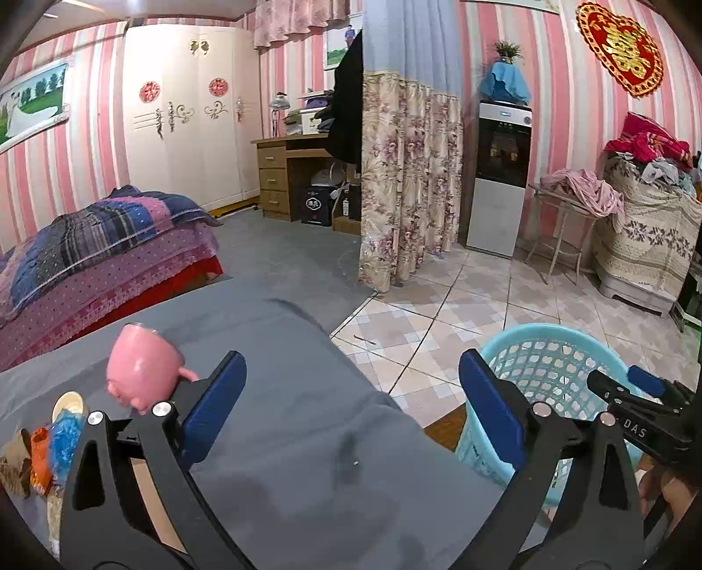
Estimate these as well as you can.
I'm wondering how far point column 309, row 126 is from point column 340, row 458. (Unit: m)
approx 2.428 m
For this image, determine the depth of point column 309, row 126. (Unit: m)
It's about 2.077 m away.
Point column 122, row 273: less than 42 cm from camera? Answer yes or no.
No
